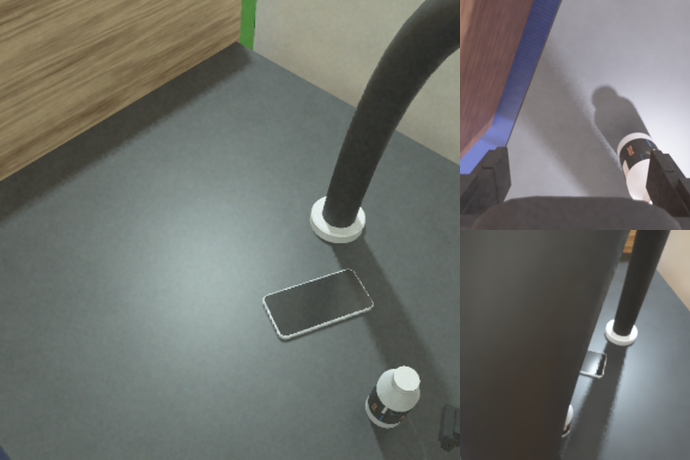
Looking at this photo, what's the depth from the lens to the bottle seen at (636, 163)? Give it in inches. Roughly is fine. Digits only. 9
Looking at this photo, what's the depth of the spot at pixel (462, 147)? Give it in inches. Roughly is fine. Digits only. 32
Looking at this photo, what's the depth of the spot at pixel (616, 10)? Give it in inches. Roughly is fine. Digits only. 9
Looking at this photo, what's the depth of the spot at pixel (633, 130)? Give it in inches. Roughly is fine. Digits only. 11
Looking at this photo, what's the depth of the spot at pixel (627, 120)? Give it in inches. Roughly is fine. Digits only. 11
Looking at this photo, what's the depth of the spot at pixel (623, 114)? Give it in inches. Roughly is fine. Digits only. 11
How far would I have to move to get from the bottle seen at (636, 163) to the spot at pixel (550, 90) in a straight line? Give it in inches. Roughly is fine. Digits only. 5
